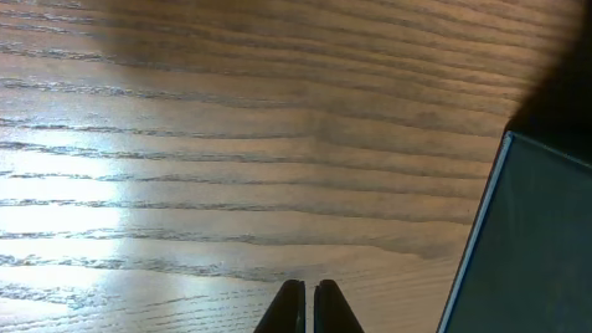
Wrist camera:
deeper of the spot at (446, 239) and the container wall at (565, 269)	spot at (446, 239)
the spot at (354, 219) camera depth (mm)	185
camera-to-spot at (119, 72) distance (mm)	127
the spot at (4, 219)-the spot at (192, 237) closer to camera	spot at (4, 219)
